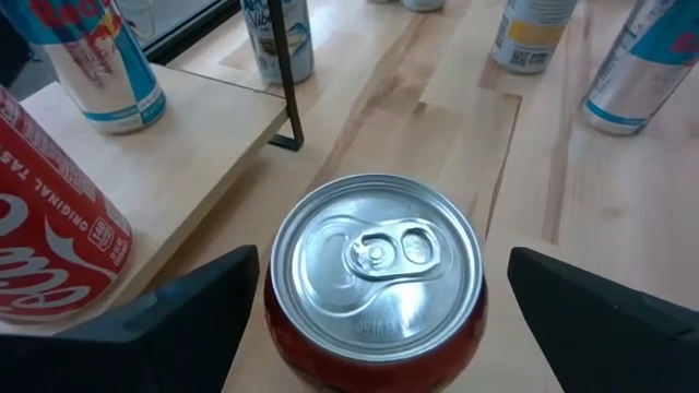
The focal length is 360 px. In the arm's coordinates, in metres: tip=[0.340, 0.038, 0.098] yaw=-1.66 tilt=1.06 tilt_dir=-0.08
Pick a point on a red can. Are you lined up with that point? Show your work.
Red can: at (378, 277)
Going straight down, the gripper lands at: (385, 261)
Offset right in the image ≈ -0.004 m
Offset up in the image ≈ -0.015 m
Image right, in the arm's axes = (cos(yaw), sin(yaw)) = (cos(-1.66), sin(-1.66)) = (-0.089, -0.996)
Image up, in the arm's axes = (-sin(yaw), cos(yaw)) = (0.996, -0.089)
Move = offset right · image right + offset up · image up = -0.004 · (-0.089, -0.996) + (-0.015) · (0.996, -0.089) = (-0.015, 0.005) m
New position = tip + move = (0.340, 0.038) + (-0.015, 0.005) = (0.325, 0.043) m
Length of the move = √((-0.015)² + 0.005²) = 0.016 m
Lined up (within 0.02 m)? 0.016 < 0.02, so yes
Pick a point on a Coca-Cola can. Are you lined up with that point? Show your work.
Coca-Cola can: at (44, 228)
Going straight down, the gripper lands at: (385, 261)
Offset right in the image ≈ -0.124 m
Offset up in the image ≈ 0.018 m
Image right, in the arm's axes = (cos(yaw), sin(yaw)) = (cos(-1.66), sin(-1.66)) = (-0.089, -0.996)
Image up, in the arm's axes = (-sin(yaw), cos(yaw)) = (0.996, -0.089)
Move = offset right · image right + offset up · image up = -0.124 · (-0.089, -0.996) + 0.018 · (0.996, -0.089) = (0.029, 0.122) m
New position = tip + move = (0.340, 0.038) + (0.029, 0.122) = (0.369, 0.160) m
Length of the move = √(0.029² + 0.122²) = 0.125 m
Lined up (within 0.02 m)? 0.125 ≥ 0.02, so no
